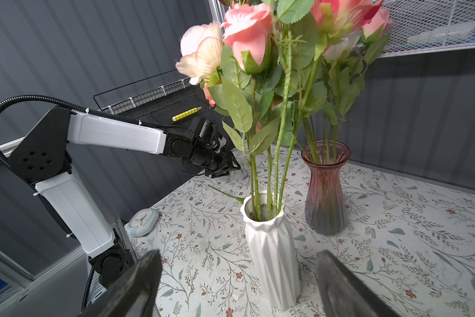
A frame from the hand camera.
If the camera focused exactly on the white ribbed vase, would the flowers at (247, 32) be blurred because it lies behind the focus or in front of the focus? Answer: in front of the focus
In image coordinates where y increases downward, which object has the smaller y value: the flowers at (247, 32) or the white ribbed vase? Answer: the flowers
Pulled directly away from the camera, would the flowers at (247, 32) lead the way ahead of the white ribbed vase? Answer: no
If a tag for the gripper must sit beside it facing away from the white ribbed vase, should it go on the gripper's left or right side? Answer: left
